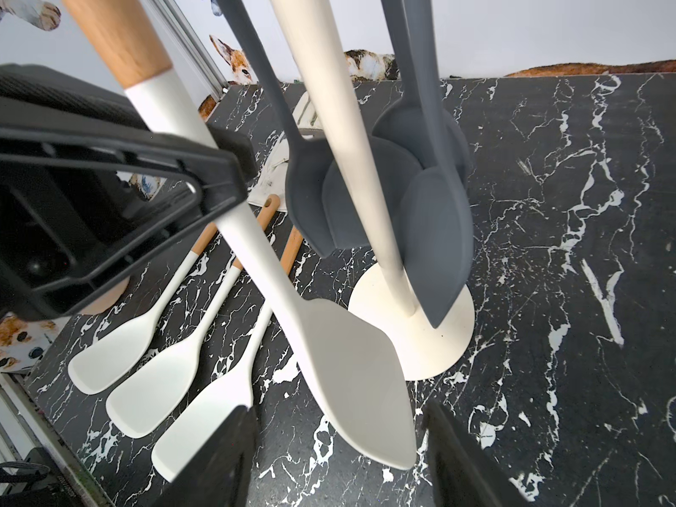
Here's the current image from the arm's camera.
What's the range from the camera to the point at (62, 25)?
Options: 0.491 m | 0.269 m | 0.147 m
0.491 m
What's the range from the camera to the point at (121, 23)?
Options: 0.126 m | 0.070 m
0.070 m
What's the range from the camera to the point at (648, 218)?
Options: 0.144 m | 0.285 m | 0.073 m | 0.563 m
0.285 m
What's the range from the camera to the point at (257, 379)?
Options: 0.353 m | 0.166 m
0.353 m
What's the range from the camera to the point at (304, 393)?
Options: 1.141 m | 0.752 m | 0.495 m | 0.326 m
0.326 m
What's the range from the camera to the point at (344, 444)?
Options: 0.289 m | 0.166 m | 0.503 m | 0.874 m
0.289 m
